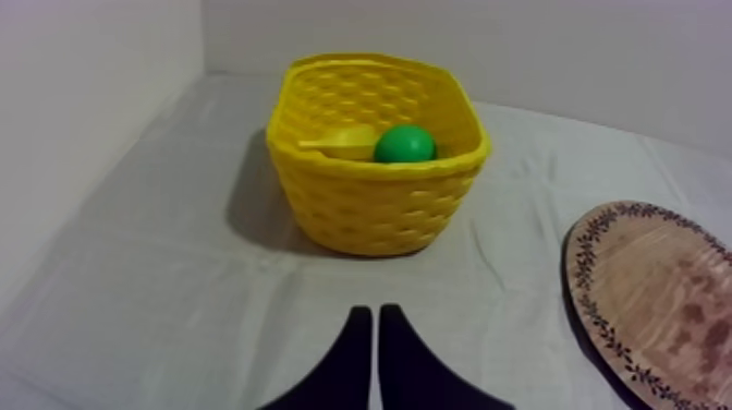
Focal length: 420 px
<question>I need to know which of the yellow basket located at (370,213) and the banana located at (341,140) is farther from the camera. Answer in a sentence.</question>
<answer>Comparing how far the yellow basket located at (370,213) and the banana located at (341,140) are from the camera, the farther is the banana.</answer>
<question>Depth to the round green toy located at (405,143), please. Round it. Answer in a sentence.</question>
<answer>The distance from the camera to the round green toy located at (405,143) is 43cm.</answer>
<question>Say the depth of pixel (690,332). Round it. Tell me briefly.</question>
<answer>Along the camera's viewing axis, pixel (690,332) is 30cm out.</answer>
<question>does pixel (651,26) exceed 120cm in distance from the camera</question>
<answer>no</answer>
